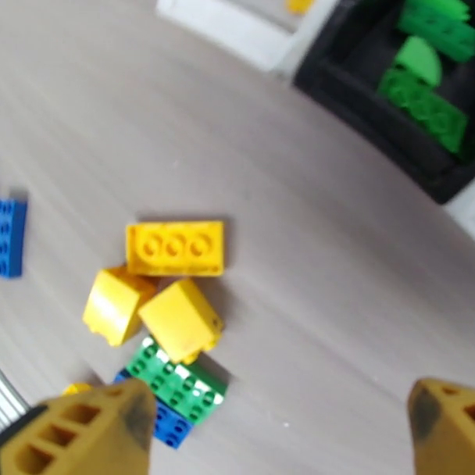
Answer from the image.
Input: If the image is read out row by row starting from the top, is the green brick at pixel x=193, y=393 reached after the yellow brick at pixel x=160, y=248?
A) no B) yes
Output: B
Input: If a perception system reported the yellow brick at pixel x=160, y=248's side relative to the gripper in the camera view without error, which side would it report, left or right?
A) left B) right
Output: A
